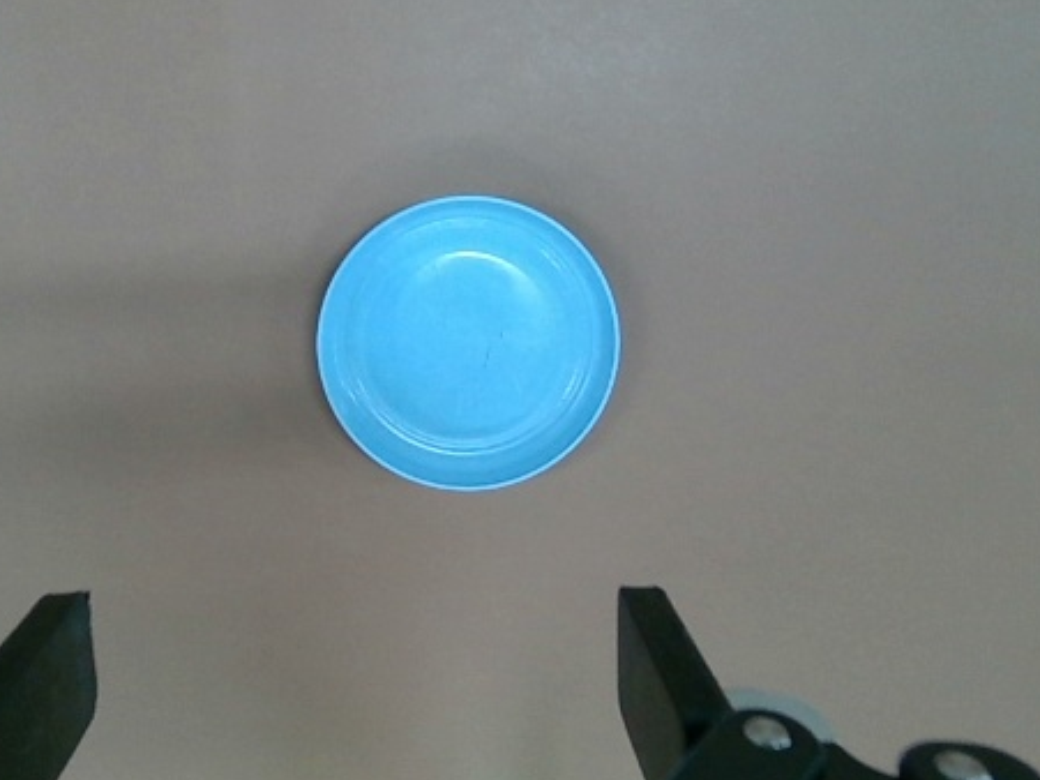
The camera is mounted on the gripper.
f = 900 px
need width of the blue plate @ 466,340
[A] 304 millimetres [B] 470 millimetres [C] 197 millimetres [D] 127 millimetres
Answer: [C] 197 millimetres
